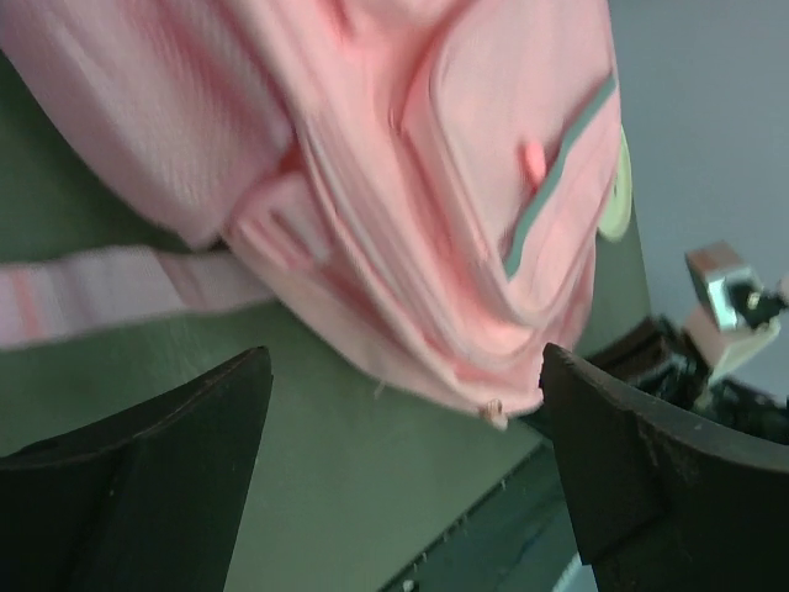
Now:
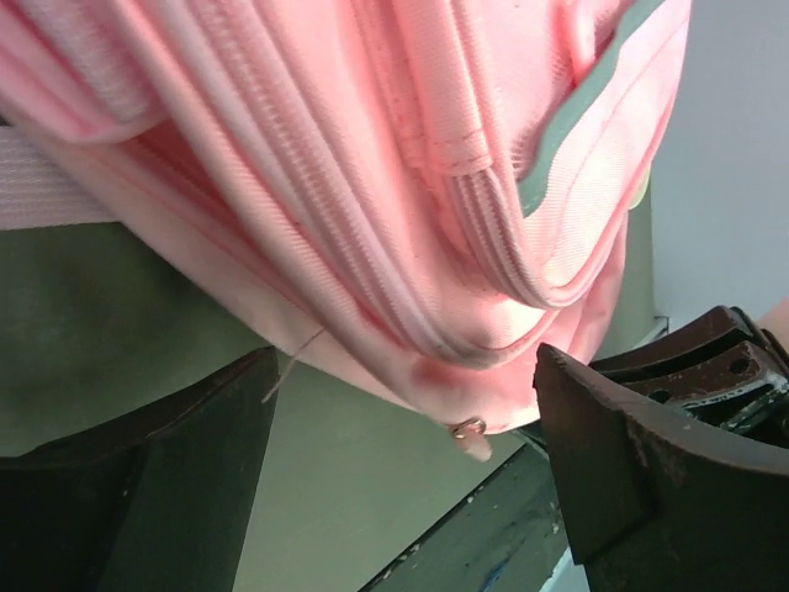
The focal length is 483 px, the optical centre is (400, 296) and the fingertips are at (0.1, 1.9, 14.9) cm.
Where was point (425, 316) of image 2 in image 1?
[458, 338]
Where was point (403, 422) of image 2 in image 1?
[448, 421]
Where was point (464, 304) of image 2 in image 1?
[481, 328]
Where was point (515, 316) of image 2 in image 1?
[513, 334]
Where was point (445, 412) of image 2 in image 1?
[476, 398]
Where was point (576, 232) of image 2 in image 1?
[545, 280]
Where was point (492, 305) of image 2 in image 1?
[498, 328]
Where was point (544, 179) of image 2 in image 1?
[519, 255]
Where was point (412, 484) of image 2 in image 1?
[458, 468]
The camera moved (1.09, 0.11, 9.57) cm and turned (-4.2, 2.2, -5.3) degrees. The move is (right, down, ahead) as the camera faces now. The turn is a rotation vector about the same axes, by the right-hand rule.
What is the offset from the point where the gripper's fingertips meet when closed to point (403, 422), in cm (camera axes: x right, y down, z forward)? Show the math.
Match in image 1: (448, 421)
Lens distortion: small
Without the rotation = (448, 421) rotated by (4.2, -2.2, 5.3) degrees = (419, 387)
Shift in y = 387 - 422 = -35 px
Pixels from centre = 387 - 296 = 91 px
Depth = (focal length * move down - pixels from centre * move ahead) / shift = (483 * 0.11 - 91 * 9.57) / (-35) = (53.13 - 870.87) / (-35) = -817.74 / (-35) = 23.4 cm
Right of the camera = (x - centre x) * depth / focal length = (403 - 400) * 23.4 / 483 = 0.1 cm
Down from the camera = (y - centre y) * depth / focal length = (422 - 296) * 23.4 / 483 = 6.1 cm
Offset = (right, down, depth) - fingertips = (0.1, 6.1, 23.4) - (0.1, 1.9, 14.9) = (0.0, 4.2, 8.5) cm
Is that point where the fingertips would close? no
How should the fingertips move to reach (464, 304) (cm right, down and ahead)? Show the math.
Match in image 1: (481, 328)
Lens distortion: small
Without the rotation = (481, 328) rotated by (4.2, -2.2, 5.3) degrees = (460, 299)
Shift in y = 299 - 304 = -5 px, too small to triangulate
Depth by eye: about 13.0 cm
Right of the camera = (x - centre x) * depth / focal length = (464 - 400) * 13.0 / 483 = 1.7 cm
Down from the camera = (y - centre y) * depth / focal length = (304 - 296) * 13.0 / 483 = 0.2 cm
Offset = (right, down, depth) - fingertips = (1.7, 0.2, 13.0) - (0.1, 1.9, 14.9) = (1.6, -1.7, -1.9) cm
Is that point where the fingertips would close? no
